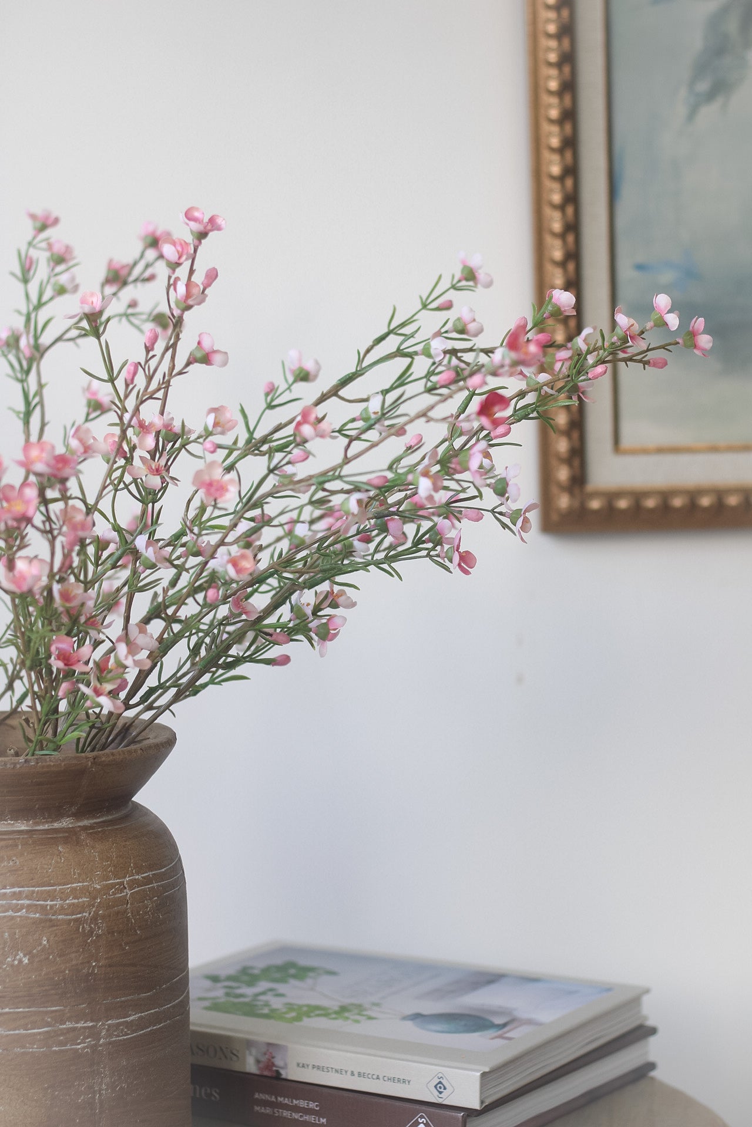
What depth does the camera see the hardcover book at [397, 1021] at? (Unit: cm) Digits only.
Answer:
98.1
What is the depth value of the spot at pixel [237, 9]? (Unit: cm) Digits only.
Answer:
121.8
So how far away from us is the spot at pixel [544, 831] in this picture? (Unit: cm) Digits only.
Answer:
119.1
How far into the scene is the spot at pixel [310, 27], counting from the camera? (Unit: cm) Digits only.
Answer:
120.8
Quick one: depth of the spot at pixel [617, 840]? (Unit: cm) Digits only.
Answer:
117.7
